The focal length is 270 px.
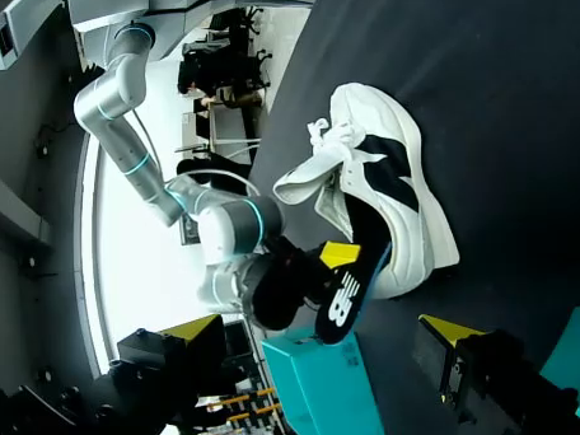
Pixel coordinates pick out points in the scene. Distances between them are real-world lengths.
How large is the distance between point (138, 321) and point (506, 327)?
3376 millimetres

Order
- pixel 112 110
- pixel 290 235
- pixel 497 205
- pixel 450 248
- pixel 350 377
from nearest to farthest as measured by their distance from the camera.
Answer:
pixel 497 205
pixel 450 248
pixel 350 377
pixel 112 110
pixel 290 235

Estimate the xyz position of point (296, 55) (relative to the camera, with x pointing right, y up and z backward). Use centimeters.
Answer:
(0.7, 39.4, -57.0)

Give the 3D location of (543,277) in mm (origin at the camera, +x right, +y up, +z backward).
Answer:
(223, -55, -154)

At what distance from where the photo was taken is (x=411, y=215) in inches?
9.68

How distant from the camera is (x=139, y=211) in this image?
3.077 metres

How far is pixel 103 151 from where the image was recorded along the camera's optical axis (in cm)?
315.0

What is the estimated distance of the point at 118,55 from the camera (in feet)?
1.568

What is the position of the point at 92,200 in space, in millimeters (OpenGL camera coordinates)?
(-2641, 226, -2852)

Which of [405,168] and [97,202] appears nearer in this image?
[405,168]

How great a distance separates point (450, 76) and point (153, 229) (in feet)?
11.254

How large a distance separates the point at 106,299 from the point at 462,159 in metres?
3.558

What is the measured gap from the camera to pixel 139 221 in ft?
9.964

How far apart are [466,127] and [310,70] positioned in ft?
1.291

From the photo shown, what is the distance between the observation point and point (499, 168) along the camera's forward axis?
0.193 metres

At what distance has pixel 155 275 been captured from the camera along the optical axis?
2896 millimetres

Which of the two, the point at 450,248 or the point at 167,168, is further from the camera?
the point at 167,168

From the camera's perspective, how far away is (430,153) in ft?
0.901

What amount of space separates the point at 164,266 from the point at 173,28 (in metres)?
2.877

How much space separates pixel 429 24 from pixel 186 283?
3248 millimetres

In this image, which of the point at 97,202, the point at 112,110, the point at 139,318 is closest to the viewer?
the point at 112,110

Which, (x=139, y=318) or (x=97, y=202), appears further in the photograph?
(x=97, y=202)

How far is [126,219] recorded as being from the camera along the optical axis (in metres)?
2.993
